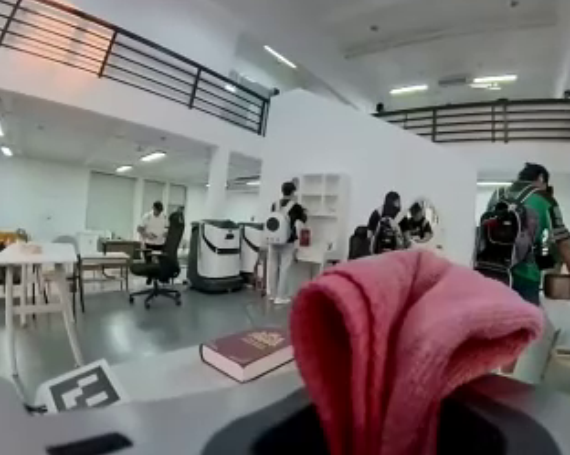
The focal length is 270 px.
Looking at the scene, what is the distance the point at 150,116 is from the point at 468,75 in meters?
6.51

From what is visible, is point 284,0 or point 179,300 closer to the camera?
point 179,300

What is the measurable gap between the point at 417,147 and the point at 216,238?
3183mm

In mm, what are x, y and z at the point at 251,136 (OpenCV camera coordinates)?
(-672, -1674, 5213)

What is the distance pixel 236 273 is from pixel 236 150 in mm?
2120

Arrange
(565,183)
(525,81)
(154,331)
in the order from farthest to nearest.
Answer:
1. (525,81)
2. (565,183)
3. (154,331)

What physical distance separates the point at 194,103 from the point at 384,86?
4.78m

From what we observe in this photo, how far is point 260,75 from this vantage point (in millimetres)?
5525

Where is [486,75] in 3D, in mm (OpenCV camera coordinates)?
(4408, -3679, 4750)

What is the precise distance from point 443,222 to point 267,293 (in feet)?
8.82

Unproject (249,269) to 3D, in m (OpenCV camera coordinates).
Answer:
(-0.604, 0.694, 4.794)

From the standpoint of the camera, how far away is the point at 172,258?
3793 mm

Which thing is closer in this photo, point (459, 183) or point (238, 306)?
point (459, 183)

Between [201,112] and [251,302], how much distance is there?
3.09m

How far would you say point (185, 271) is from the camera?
4845 mm

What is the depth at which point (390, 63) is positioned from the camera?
227.47 inches

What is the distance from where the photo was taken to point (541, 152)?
319.9cm

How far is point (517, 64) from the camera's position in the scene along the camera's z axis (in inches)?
163.01

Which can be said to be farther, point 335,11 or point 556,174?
point 335,11

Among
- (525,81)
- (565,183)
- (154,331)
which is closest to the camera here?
(154,331)

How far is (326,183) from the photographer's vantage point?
13.827ft

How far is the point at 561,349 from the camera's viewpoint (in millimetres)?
1172

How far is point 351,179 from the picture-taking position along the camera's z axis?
3985 millimetres
